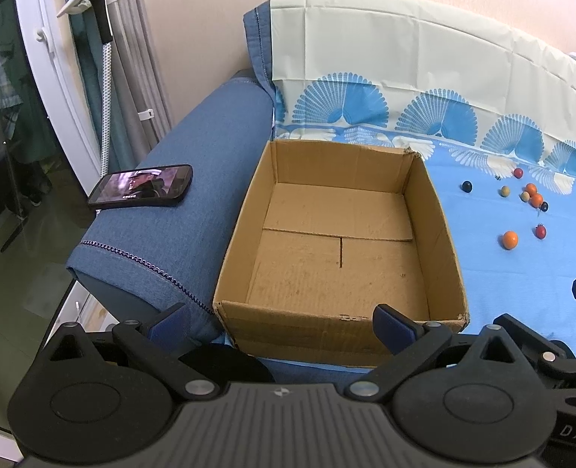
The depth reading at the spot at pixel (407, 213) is 49.4 cm.
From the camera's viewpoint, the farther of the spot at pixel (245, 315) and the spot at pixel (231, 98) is the spot at pixel (231, 98).
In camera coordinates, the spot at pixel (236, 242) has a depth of 34.7 cm.
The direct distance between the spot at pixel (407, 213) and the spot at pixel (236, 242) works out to 32.8 cm.
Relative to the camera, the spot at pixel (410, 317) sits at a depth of 35.8 cm.
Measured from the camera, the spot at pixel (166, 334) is 10.7 cm away.
